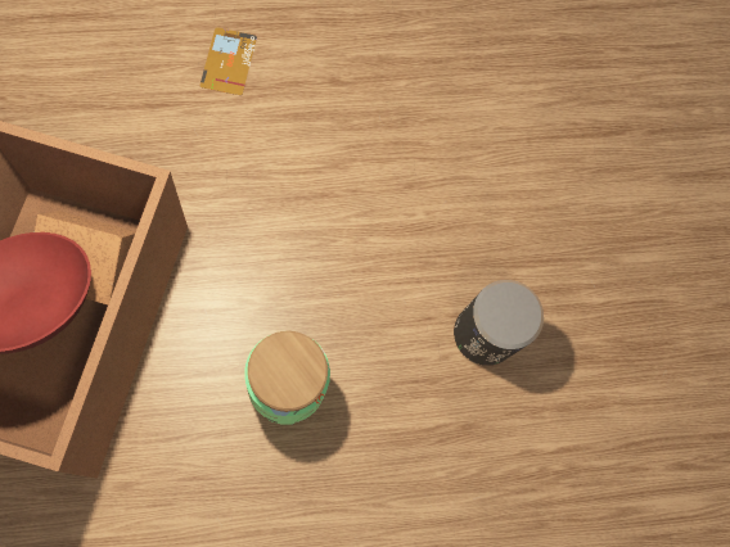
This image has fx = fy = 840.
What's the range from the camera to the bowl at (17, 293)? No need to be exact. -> Maybe 853 mm.
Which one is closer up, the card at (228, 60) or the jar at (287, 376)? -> It's the jar.
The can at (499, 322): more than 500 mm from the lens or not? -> yes
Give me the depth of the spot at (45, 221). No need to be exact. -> Around 859 mm.
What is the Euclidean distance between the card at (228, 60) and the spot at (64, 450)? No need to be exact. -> Just about 530 mm.
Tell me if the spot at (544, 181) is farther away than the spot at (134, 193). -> yes
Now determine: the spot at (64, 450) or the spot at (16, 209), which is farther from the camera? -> The spot at (16, 209) is further away.
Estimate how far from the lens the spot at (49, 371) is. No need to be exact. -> Estimated at 918 mm.
